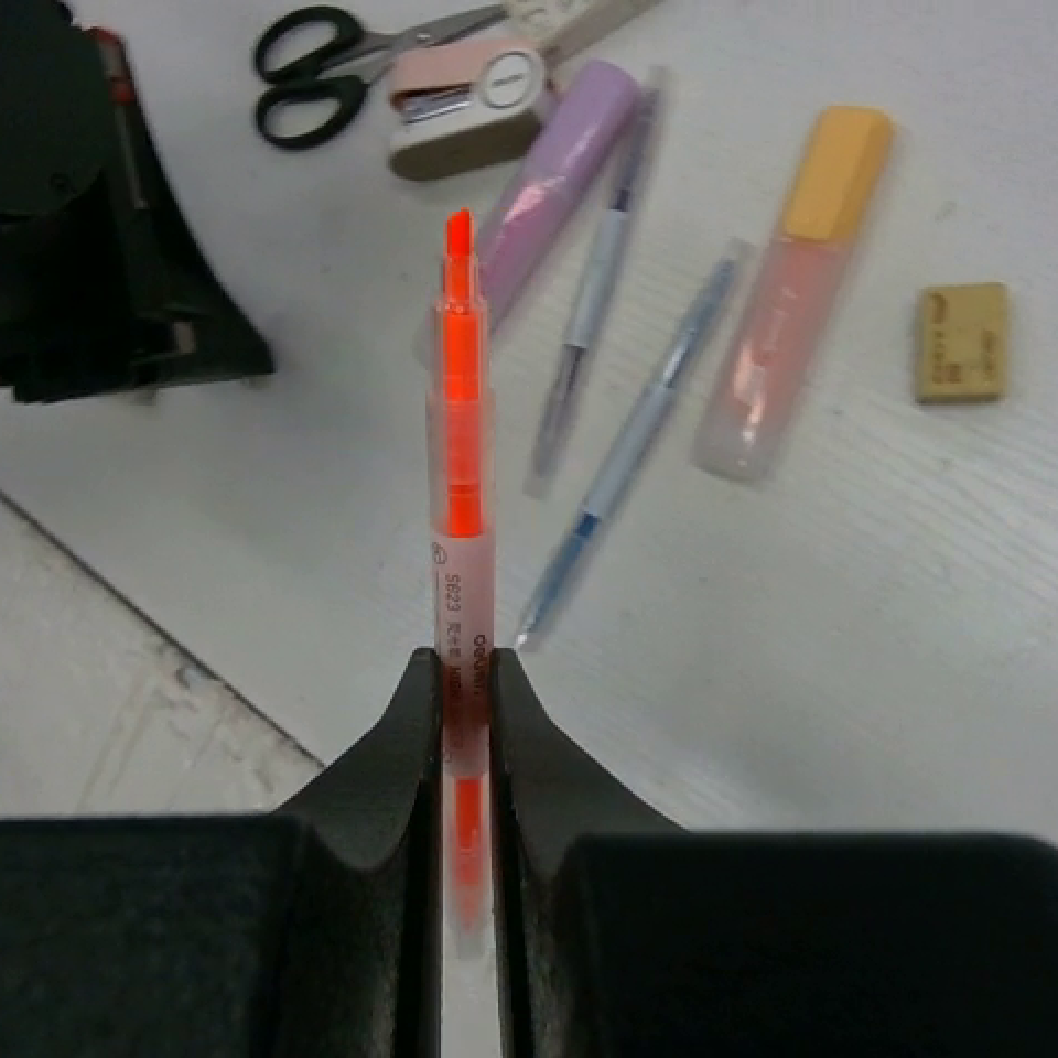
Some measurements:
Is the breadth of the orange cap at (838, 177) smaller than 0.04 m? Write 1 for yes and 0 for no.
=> 1
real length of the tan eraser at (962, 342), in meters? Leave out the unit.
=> 0.034
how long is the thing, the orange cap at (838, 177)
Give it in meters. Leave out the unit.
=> 0.043
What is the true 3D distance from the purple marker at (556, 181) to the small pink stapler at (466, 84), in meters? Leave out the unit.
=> 0.050
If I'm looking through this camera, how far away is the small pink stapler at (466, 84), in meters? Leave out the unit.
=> 0.303
